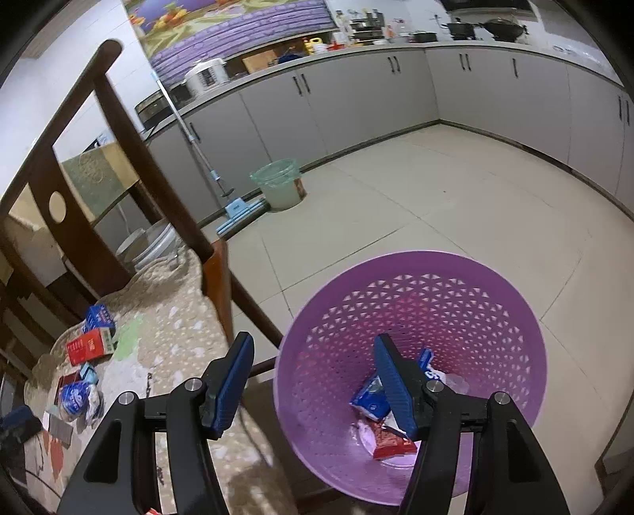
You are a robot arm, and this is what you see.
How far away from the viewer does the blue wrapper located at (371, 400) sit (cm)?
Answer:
31 cm
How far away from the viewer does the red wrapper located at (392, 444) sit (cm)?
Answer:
27 cm
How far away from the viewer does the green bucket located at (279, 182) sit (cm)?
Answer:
116 cm
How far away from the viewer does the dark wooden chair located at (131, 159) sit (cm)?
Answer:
21 cm
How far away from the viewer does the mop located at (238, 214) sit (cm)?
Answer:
126 cm
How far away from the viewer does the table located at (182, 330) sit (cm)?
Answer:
22 cm
